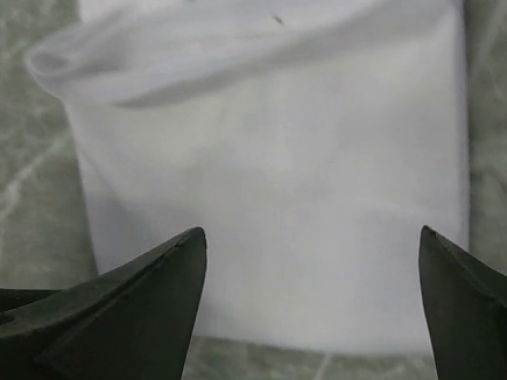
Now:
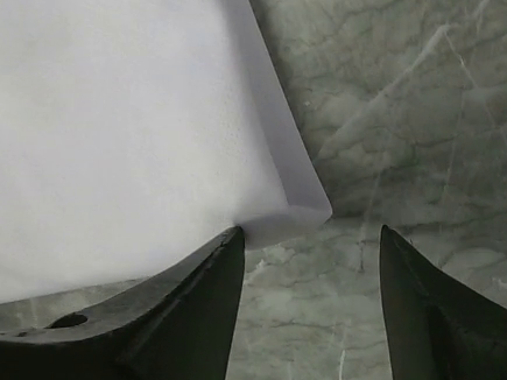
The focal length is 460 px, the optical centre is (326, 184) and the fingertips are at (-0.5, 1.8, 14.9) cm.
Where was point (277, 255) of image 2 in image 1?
[415, 363]
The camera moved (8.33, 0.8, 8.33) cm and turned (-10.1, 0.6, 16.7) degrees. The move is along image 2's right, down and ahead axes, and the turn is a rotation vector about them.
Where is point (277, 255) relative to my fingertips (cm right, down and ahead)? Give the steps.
Match in image 1: (415, 363)
Lens distortion: small
Without the rotation = (415, 363) rotated by (10.1, -0.6, -16.7) degrees = (440, 245)
Shift in x = 440 - 277 = 163 px
Pixels from centre = 440 - 326 = 114 px
Depth = (focal length · move right - pixels from centre · move ahead) / shift = (460 · 8.33 - 114 · 8.33) / 163 = (3831.8 - 949.62) / 163 = 2882.18 / 163 = 17.7 cm
Right of the camera = (x - centre x) · depth / focal length = (277 - 326) · 17.7 / 460 = -1.9 cm
Down from the camera = (y - centre y) · depth / focal length = (255 - 184) · 17.7 / 460 = 2.7 cm
From the fingertips = (right, down, depth) - fingertips = (-1.9, 2.7, 17.7) - (-0.5, 1.8, 14.9) = (-1.4, 0.9, 2.8) cm
Is that point where the fingertips would close? no
